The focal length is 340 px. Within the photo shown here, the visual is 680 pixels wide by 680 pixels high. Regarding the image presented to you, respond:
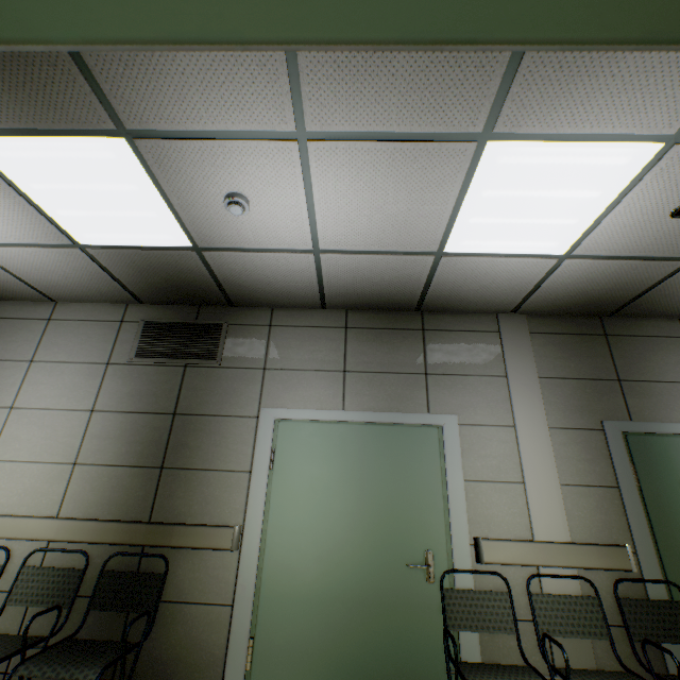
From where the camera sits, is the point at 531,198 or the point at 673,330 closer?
the point at 531,198

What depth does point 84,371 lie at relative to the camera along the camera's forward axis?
3.48 meters

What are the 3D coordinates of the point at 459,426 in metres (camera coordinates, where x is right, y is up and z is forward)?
(1.12, -0.81, 3.19)

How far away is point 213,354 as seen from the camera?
3512mm

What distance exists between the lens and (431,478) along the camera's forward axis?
298 cm

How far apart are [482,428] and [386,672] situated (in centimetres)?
200

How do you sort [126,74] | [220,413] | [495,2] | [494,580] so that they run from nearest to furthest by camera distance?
1. [495,2]
2. [126,74]
3. [494,580]
4. [220,413]

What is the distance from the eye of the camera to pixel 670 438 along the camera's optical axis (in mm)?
3090

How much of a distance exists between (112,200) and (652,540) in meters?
4.93

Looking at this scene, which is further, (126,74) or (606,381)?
(606,381)

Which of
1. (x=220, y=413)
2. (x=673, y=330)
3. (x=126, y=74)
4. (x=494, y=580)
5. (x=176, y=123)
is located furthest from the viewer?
(x=673, y=330)

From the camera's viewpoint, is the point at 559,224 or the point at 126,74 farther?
the point at 559,224

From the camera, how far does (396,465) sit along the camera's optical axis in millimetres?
3033

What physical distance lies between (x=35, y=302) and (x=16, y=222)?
1588 millimetres

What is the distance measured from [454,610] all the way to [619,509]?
1.66 meters

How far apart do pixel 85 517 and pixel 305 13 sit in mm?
3840

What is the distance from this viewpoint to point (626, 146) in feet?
6.11

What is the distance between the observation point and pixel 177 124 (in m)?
1.86

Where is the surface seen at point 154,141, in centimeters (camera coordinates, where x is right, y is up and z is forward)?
(-107, 114, 196)

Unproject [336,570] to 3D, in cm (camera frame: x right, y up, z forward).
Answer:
(-3, -184, 273)

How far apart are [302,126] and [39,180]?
182 centimetres

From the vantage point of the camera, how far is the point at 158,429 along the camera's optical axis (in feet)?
10.6

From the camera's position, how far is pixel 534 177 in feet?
6.79
